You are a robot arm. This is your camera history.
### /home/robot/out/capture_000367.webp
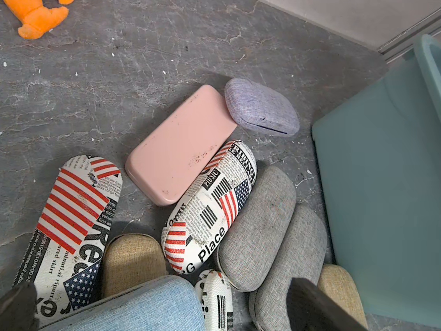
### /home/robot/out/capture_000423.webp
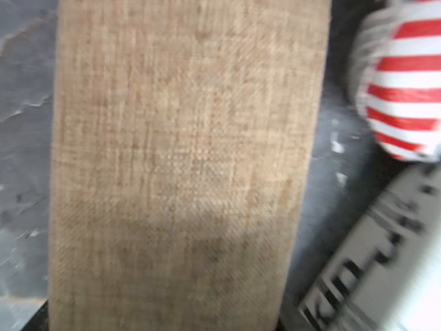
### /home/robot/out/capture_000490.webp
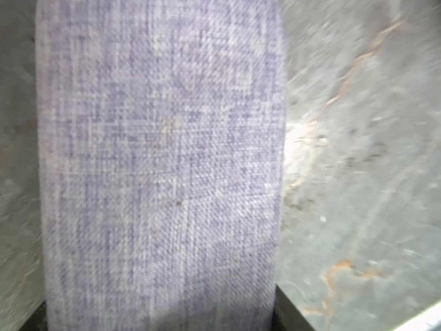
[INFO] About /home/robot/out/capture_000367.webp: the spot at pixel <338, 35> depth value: 685 millimeters
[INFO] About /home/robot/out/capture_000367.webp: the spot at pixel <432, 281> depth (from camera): 321 millimeters
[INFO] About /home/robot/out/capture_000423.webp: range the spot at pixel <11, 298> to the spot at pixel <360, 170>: 156 millimeters
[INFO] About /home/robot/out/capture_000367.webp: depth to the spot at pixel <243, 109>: 330 millimeters
